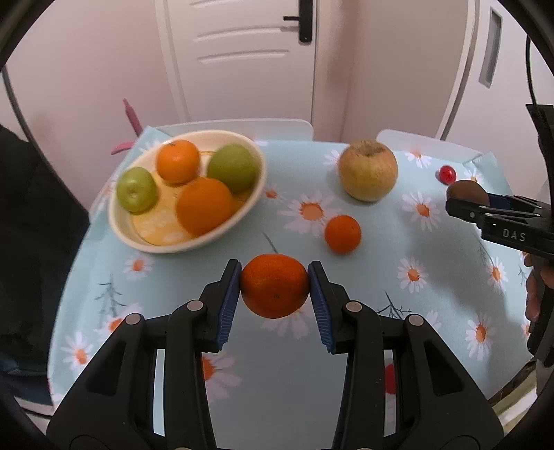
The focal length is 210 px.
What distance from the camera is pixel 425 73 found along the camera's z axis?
310 millimetres

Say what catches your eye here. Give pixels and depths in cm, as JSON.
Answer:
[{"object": "cream bowl", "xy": [193, 244], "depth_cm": 16.9}, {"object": "large yellow apple", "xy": [367, 170], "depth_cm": 19.8}]

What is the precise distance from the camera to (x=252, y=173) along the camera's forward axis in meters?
0.220

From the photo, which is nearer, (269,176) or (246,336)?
(246,336)

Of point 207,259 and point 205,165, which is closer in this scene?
point 207,259

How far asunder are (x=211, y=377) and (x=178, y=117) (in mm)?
1320

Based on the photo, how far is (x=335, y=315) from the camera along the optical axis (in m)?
0.075

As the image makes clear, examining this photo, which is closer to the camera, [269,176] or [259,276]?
[259,276]

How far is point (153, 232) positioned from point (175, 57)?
111.9 cm

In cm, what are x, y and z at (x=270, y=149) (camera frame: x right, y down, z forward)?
(-0.8, -9.9, 30.4)

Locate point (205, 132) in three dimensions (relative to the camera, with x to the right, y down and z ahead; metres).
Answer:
(-0.102, -0.121, 0.280)

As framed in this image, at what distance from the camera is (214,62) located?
856mm

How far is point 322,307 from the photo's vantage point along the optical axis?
0.085m

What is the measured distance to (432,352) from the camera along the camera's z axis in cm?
4.8

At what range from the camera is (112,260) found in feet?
0.614

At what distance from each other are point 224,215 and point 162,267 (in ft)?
0.278

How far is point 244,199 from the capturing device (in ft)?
0.743

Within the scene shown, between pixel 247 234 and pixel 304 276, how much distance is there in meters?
0.112
